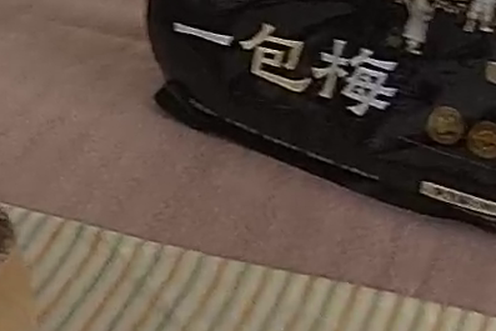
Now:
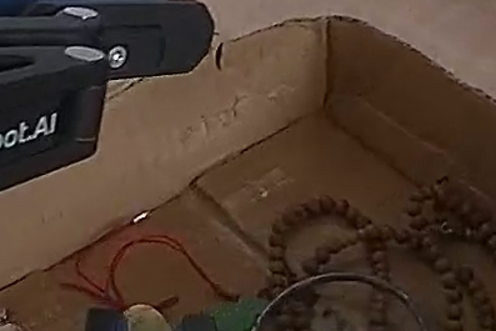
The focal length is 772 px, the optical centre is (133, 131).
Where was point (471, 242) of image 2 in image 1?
out of view
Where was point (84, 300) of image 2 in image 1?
out of view
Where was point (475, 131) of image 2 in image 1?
out of view
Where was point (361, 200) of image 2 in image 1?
out of view
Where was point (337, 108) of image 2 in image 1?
out of view
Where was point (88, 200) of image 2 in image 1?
out of view
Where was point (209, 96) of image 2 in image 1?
out of view
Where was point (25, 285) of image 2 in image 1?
out of view
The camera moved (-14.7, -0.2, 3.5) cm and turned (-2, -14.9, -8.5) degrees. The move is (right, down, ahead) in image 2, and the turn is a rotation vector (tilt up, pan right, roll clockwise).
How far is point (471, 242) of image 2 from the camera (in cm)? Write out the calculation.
In image 1: out of view, so can't triangulate
Depth by eye ≈ 30.0 cm
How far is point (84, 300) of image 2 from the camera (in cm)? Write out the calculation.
In image 1: out of view, so can't triangulate
Depth by eye ≈ 31.1 cm
